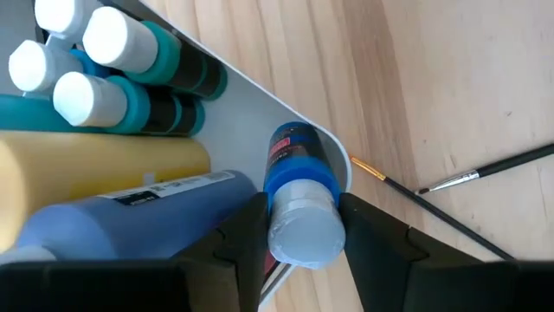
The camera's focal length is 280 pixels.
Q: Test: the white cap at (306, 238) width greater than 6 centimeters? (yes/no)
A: No
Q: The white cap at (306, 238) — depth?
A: ~9.1 centimeters
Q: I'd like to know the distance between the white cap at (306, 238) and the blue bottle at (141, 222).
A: ~6.5 centimeters
